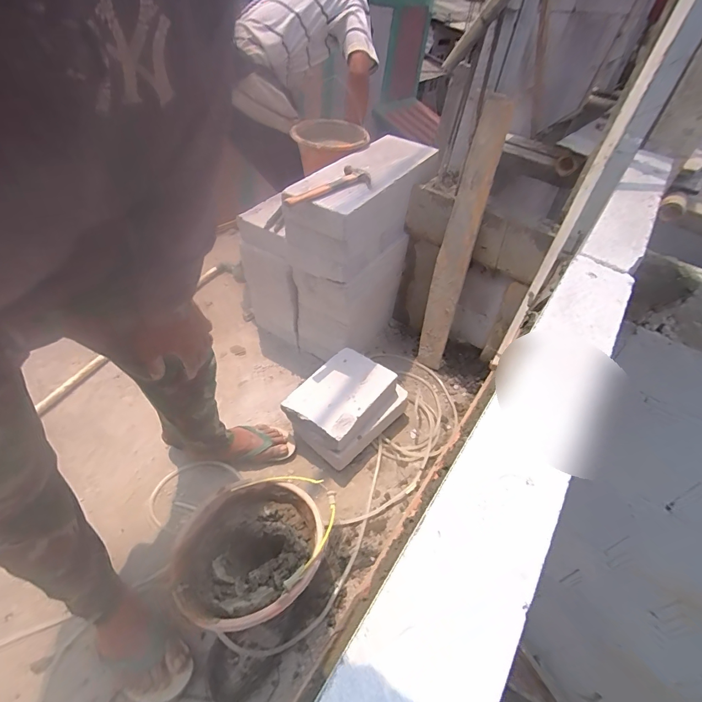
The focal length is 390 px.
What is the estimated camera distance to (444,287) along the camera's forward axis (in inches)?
50.35

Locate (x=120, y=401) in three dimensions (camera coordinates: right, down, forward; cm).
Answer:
(-71.8, 15.9, 122.0)

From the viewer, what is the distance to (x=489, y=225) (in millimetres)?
1152

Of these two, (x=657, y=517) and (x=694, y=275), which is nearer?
(x=694, y=275)

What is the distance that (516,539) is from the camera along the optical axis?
25.2 cm

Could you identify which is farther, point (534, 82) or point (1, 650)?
point (534, 82)

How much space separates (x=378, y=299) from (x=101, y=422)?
3.121 ft

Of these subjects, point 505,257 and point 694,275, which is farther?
point 505,257

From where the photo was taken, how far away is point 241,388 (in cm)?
130.9

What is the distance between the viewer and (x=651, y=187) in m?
0.719

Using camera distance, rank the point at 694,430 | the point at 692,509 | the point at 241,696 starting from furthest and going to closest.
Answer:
1. the point at 692,509
2. the point at 694,430
3. the point at 241,696

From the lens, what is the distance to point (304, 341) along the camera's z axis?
141.8 cm

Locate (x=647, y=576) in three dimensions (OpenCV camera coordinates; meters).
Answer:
(1.221, 0.929, 1.613)

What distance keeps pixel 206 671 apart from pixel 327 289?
921 millimetres

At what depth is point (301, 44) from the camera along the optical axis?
4.127 ft

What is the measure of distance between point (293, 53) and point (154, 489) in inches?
54.48

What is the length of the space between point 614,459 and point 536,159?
1.134m

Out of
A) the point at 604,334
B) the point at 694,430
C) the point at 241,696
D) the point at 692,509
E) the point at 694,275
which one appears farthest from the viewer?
the point at 692,509

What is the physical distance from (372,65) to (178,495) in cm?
148.7

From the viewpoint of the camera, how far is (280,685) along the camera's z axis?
77.8cm

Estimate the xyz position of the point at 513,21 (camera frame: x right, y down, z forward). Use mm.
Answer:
(418, -845, 1006)

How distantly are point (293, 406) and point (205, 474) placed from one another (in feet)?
0.986

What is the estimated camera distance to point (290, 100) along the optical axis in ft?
4.254
